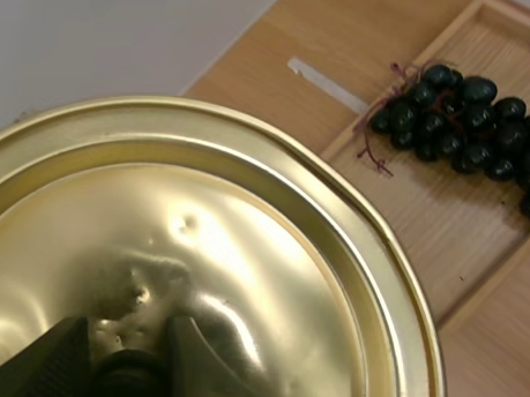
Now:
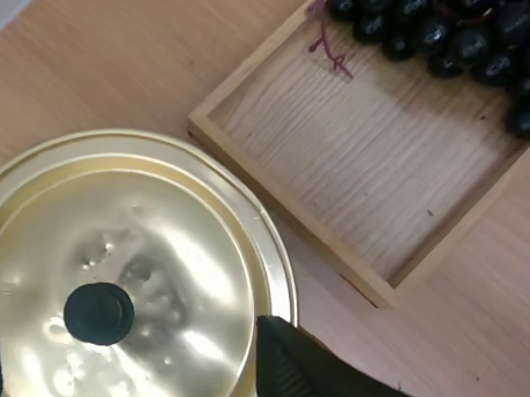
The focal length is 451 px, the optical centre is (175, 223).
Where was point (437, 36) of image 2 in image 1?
[453, 146]
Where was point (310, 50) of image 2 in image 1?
[358, 156]
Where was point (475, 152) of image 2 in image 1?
[497, 230]
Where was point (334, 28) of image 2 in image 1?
[376, 139]
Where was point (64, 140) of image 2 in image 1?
hidden
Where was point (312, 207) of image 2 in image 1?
hidden
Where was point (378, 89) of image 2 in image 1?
[414, 183]
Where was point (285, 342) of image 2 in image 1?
on the gripper
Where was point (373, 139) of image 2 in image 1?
[412, 220]
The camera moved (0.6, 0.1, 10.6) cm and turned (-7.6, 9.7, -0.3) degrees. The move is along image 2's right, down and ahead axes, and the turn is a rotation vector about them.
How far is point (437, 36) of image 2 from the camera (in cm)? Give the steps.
In image 1: (453, 146)
Lens distortion: small
With the camera's turn undone = (453, 146) rotated by (7.6, -9.7, 0.3) degrees = (364, 93)
Disparity in x = 364 − 437 = -73 px
Pixels from centre = 364 − 175 = 189 px
Depth = (focal length × move right − pixels from centre × move ahead) / disparity = (451 × 0.6 − 189 × 10.6) / (-73) = (270.6 − 2003.4) / (-73) = -1732.8 / (-73) = 23.7 cm
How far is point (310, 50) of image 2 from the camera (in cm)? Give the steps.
In image 1: (358, 156)
Lens distortion: small
With the camera's turn undone = (358, 156) rotated by (7.6, -9.7, 0.3) degrees = (278, 99)
Disparity in y = 99 − 50 = 49 px
Pixels from centre = 99 − 223 = -124 px
Depth = (focal length × move down − pixels from centre × move ahead) / disparity = (451 × 0.1 − (-124) × 10.6) / 49 = (45.1 − (-1314.4)) / 49 = 1359.5 / 49 = 27.7 cm
